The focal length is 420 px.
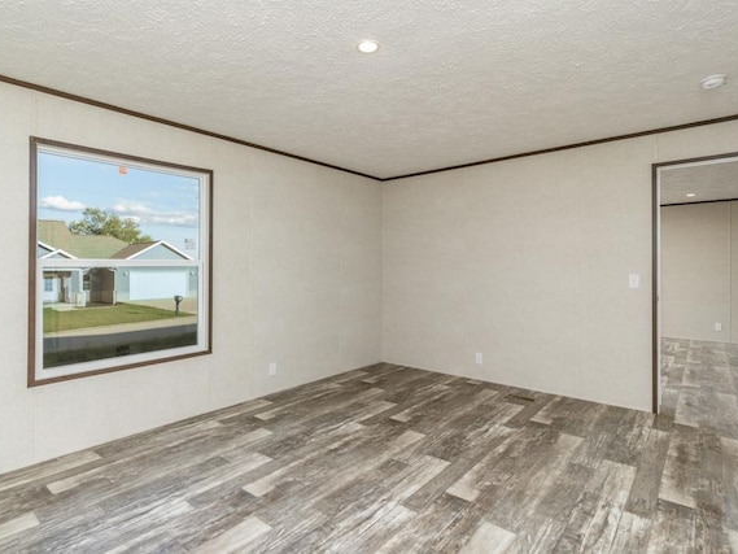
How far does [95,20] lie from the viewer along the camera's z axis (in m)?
2.08

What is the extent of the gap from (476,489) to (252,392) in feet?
8.02

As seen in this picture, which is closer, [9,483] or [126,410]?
[9,483]

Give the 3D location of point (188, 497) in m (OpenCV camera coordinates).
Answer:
(-1.02, 1.25, 2.43)

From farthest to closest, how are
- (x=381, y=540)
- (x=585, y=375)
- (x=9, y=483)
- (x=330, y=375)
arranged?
(x=330, y=375) > (x=585, y=375) > (x=9, y=483) > (x=381, y=540)

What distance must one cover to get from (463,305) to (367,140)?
2204 millimetres

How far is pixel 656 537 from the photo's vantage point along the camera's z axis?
2012mm

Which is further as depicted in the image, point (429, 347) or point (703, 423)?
point (429, 347)

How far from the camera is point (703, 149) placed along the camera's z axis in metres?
3.45

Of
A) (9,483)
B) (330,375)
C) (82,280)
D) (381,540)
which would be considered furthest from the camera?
(330,375)

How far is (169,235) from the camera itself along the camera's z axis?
364 centimetres

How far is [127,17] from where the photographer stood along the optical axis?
81.0 inches

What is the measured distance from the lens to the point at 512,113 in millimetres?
3277

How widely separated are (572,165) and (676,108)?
106 centimetres

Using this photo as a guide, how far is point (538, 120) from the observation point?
11.2ft

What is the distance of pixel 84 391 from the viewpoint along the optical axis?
3088mm

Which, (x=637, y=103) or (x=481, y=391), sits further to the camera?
(x=481, y=391)

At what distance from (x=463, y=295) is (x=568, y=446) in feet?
7.23

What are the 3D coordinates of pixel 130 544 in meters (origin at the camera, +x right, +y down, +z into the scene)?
(-1.13, 1.26, 2.03)

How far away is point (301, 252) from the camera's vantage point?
4.65 m

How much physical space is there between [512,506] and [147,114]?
371 cm

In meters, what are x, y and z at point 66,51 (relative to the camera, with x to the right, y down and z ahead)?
(-1.67, -1.25, 2.39)

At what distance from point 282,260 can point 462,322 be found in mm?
2202
